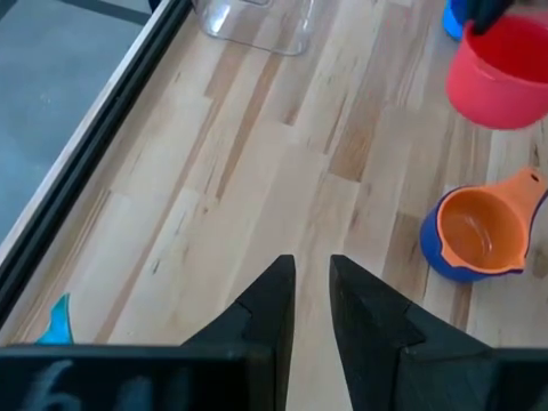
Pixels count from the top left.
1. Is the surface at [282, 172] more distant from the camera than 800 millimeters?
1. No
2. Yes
1
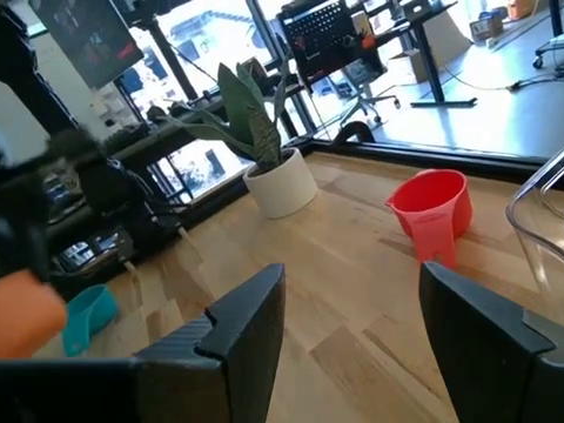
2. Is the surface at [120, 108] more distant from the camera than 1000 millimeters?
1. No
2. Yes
2
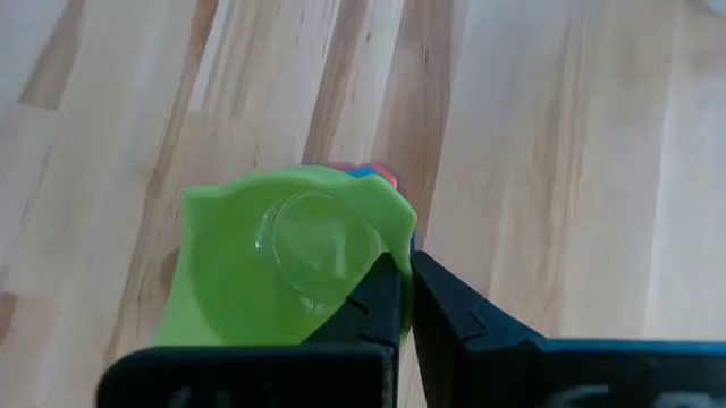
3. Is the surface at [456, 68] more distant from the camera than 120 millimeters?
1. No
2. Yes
2
